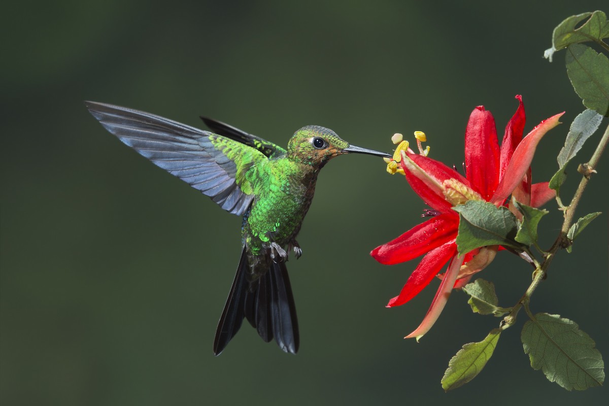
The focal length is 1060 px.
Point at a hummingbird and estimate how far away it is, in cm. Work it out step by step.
Location: (246, 196)
Opposite edges: (119, 106), (297, 349)
Apparent size = √((297 − 119)² + (349 − 106)²) = 301 px
Physical size ≈ 14.3 cm
Distance from the camera = focal length × physical size / apparent size = 1060 × 14.3 / 301 = 50.4 cm
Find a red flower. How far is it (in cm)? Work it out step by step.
Location: (458, 191)
Opposite edges: (396, 305), (523, 108)
Apparent size = √((523 − 396)² + (305 − 108)²) = 234 px
Physical size ≈ 8.5 cm
Distance from the camera = focal length × physical size / apparent size = 1060 × 8.5 / 234 = 38.5 cm
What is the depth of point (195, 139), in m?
0.504
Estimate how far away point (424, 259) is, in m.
0.387
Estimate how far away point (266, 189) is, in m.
0.499
